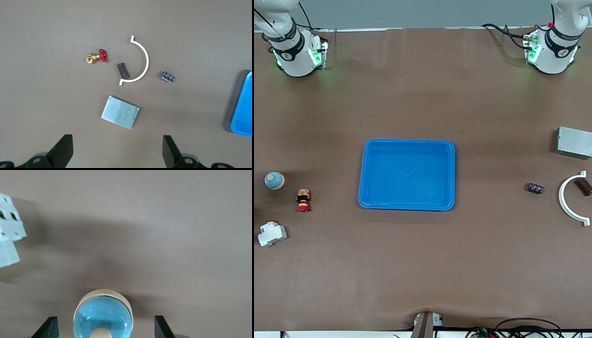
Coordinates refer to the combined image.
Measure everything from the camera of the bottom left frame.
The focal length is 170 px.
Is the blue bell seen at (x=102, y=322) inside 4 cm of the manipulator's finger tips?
Yes
